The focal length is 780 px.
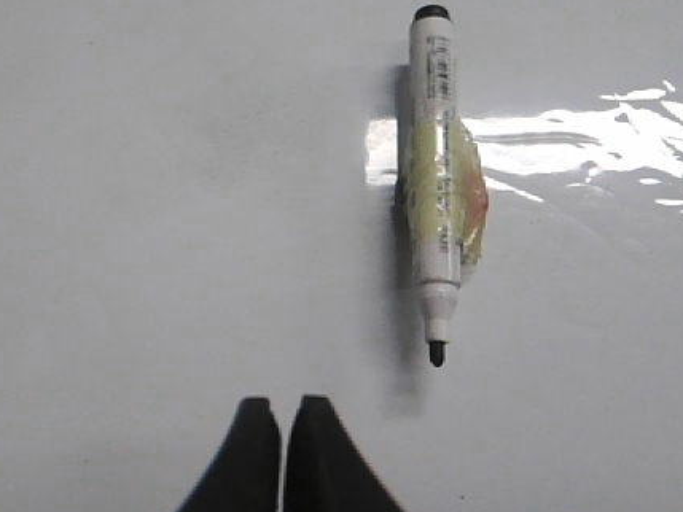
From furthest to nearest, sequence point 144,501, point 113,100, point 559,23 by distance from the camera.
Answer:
point 559,23, point 113,100, point 144,501

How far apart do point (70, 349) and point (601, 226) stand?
0.187 meters

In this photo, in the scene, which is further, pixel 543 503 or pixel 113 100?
pixel 113 100

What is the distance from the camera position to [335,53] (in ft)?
0.989

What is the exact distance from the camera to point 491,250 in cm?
27.7

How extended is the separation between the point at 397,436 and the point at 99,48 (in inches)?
7.17

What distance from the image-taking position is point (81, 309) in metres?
0.263

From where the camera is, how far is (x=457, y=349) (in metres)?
0.266

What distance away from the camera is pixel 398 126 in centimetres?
29.3

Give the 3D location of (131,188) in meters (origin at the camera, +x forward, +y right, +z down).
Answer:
(0.279, -0.076, -0.024)

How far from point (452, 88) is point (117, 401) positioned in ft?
0.498

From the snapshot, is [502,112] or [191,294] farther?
[502,112]

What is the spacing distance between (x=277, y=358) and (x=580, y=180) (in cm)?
12.6

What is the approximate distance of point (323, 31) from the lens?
0.304 m

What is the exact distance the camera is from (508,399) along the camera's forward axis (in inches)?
10.31

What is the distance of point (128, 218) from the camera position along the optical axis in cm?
27.5

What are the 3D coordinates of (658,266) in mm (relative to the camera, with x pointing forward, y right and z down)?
(280, 108, 3)

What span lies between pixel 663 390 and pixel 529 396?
0.142 feet

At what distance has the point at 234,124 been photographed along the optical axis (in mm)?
289

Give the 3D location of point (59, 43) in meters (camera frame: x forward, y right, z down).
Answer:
(0.297, -0.109, -0.083)

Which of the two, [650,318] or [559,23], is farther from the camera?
[559,23]

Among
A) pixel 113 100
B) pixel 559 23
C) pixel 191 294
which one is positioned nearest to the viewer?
pixel 191 294
